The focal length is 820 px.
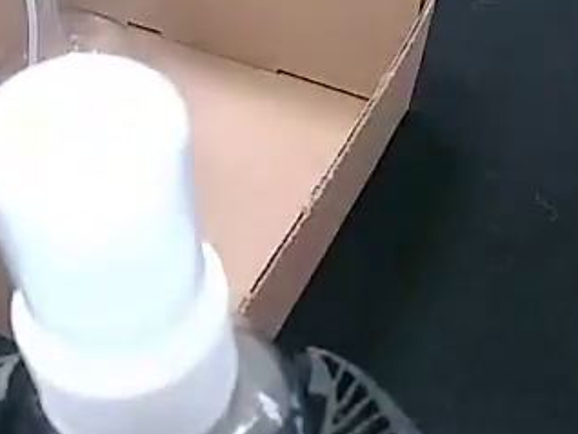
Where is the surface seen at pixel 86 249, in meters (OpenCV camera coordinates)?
(-0.020, 0.003, 0.079)

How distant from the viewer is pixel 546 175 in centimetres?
28.1

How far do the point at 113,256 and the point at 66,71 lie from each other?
0.068 ft

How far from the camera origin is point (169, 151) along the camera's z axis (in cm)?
8.1

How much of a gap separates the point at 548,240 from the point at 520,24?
0.352 ft

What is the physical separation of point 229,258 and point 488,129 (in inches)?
4.04

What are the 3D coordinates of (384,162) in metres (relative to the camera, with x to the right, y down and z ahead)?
(0.031, -0.018, 0.282)

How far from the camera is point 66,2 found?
0.960 feet

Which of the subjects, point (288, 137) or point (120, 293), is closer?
point (120, 293)

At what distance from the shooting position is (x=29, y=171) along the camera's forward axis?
0.077 m

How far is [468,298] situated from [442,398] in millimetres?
34

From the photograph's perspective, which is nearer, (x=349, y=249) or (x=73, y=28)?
(x=349, y=249)

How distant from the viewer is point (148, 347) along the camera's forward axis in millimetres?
92

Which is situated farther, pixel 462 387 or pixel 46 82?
pixel 462 387

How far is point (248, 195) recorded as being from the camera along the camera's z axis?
0.275 meters

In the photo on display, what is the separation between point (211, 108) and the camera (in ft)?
0.992

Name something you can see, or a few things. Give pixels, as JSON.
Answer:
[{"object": "upright clear bottle", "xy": [131, 355]}]

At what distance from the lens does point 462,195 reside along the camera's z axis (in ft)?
0.898
